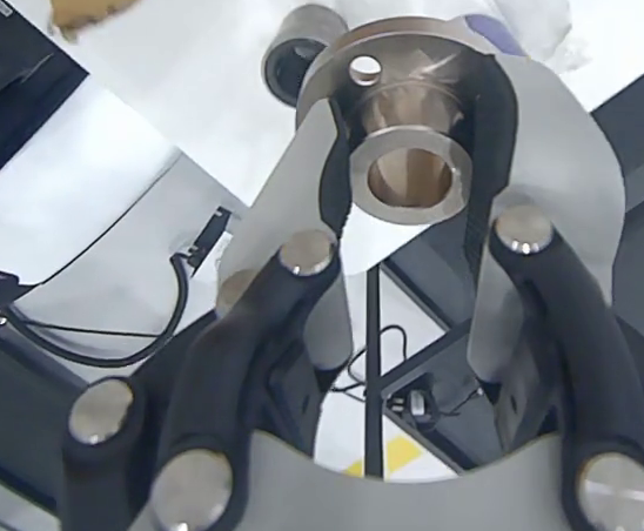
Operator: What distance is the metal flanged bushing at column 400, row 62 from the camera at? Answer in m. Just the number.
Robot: 0.115
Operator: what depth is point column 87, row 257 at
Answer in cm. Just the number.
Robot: 125.4
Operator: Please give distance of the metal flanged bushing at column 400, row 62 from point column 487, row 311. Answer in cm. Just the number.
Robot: 5.7
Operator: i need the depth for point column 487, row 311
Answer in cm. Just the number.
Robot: 9.0
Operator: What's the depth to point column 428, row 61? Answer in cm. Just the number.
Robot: 11.4
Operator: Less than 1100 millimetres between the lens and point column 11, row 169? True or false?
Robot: True.
